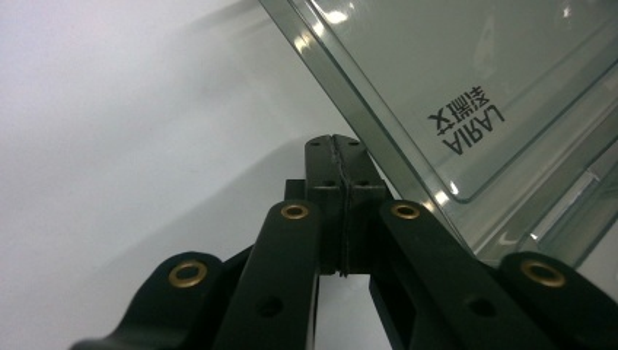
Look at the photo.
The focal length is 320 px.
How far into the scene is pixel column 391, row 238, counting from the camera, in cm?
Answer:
I'd estimate 7.1 cm.
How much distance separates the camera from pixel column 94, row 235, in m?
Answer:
0.091 m or so.
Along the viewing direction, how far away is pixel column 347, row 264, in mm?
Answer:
86 mm, roughly.
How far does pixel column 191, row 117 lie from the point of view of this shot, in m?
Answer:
0.107 m from the camera.
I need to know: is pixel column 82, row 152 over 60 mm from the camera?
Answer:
yes
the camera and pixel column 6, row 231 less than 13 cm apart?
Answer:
yes
